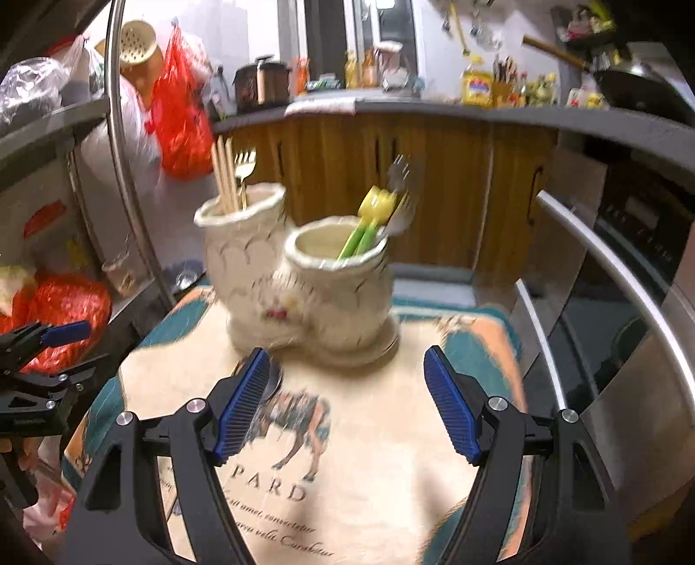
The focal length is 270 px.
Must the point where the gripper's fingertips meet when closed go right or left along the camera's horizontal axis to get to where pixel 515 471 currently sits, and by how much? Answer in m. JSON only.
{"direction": "right", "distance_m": 0.041}

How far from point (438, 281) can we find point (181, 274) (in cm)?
110.6

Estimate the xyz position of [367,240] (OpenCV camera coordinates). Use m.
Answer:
(0.019, -0.037, 0.219)

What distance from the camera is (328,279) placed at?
0.190 m

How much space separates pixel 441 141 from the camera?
0.827 m

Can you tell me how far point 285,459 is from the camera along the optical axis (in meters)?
0.174

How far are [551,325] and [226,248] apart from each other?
0.544 metres

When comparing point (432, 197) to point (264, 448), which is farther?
point (432, 197)

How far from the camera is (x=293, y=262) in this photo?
0.199 metres

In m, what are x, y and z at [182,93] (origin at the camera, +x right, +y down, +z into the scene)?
(-0.562, -0.663, 0.617)

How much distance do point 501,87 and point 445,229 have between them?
2.660ft

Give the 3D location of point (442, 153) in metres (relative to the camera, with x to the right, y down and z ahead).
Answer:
(0.360, -0.485, 0.853)

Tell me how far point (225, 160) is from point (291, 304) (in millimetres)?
157

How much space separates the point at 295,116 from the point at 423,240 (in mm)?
731

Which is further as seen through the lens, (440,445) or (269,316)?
(269,316)

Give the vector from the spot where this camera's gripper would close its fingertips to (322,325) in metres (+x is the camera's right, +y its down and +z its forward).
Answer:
(-0.019, -0.005, 0.082)

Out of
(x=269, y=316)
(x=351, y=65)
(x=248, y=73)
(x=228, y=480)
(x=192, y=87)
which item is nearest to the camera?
(x=228, y=480)

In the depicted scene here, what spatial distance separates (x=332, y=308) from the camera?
19.8cm

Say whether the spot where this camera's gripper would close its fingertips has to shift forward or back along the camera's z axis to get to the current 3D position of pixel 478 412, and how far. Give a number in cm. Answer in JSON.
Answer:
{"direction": "back", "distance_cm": 5.9}

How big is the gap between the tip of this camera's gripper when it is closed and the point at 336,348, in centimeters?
10.6

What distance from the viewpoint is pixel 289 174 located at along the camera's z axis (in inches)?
40.86

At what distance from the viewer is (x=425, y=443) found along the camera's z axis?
177mm

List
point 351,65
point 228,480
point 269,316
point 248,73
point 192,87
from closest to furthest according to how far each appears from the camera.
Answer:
point 228,480
point 269,316
point 192,87
point 248,73
point 351,65

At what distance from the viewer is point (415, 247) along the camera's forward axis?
111.6cm

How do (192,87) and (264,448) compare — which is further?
(192,87)

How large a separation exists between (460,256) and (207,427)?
1167 mm

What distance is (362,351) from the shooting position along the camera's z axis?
23.7 centimetres
